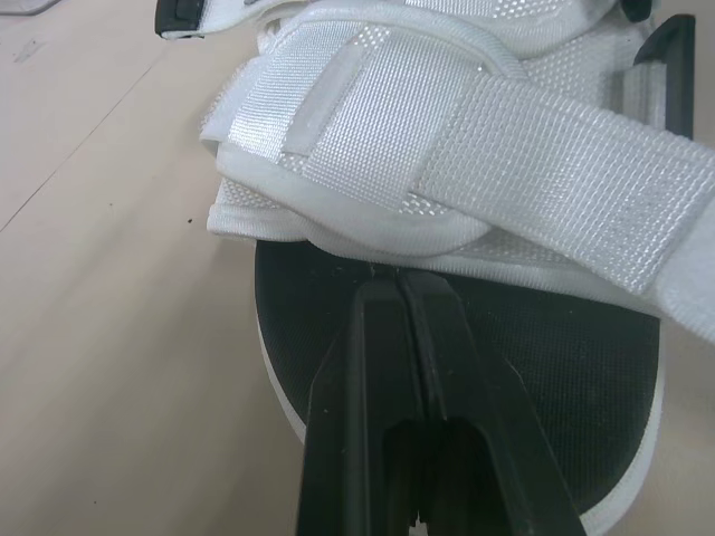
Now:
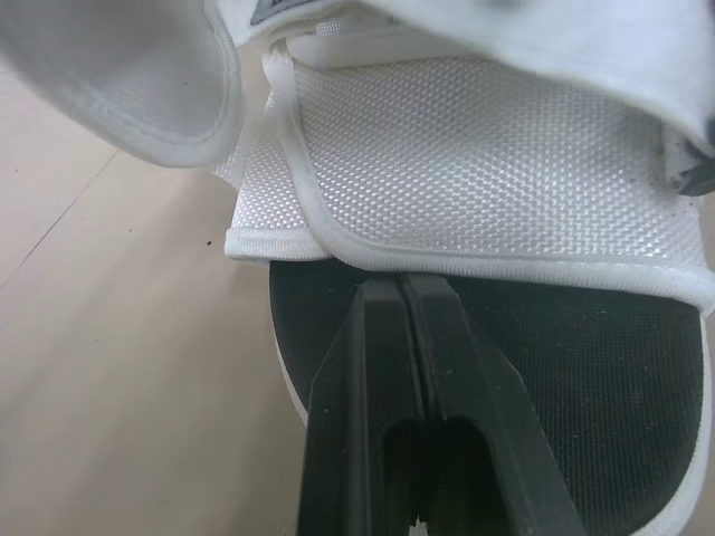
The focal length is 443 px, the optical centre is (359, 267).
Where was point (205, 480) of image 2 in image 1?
[185, 450]
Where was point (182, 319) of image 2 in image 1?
[164, 294]
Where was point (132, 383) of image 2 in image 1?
[113, 356]
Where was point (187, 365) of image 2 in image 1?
[168, 339]
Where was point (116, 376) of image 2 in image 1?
[97, 349]
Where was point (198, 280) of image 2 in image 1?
[181, 256]
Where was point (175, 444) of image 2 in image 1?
[157, 416]
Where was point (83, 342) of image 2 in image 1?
[62, 315]
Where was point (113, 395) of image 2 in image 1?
[93, 368]
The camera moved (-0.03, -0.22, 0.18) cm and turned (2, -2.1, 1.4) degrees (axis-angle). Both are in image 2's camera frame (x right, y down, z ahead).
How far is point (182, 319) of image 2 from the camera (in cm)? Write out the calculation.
Same point in image 1: (164, 294)
Lens distortion: small
Without the rotation = (164, 294) rotated by (-2, 2.1, -1.4) degrees = (183, 314)
Disparity in y = 314 - 319 = -5 px, too small to triangulate
Depth: about 16.2 cm
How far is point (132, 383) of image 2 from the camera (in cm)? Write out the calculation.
Same point in image 1: (113, 356)
Lens distortion: small
Without the rotation = (113, 356) rotated by (-2, 2.1, -1.4) degrees = (134, 376)
Disparity in y = 376 - 383 = -7 px, too small to triangulate
Depth: about 14.9 cm
